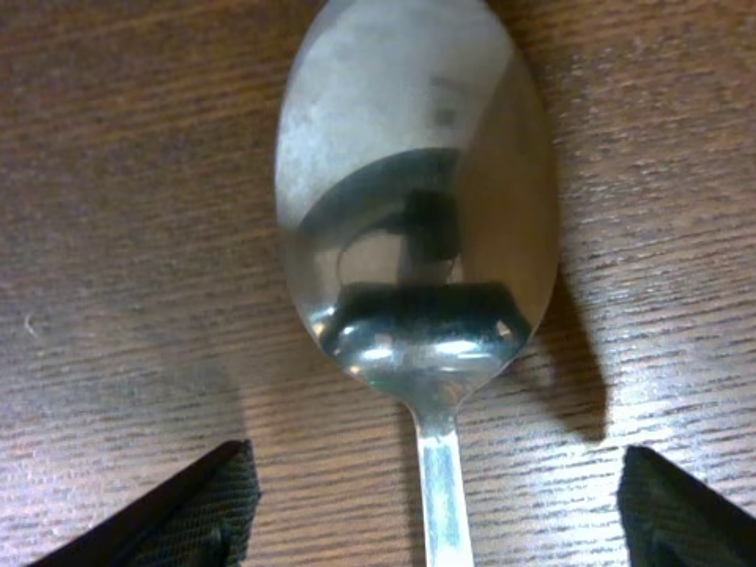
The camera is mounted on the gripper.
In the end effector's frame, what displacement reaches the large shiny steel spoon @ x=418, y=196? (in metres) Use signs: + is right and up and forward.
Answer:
-0.002, 0.052, -0.003
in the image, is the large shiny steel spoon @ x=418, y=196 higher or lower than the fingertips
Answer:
higher
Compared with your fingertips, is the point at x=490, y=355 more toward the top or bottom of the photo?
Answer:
top
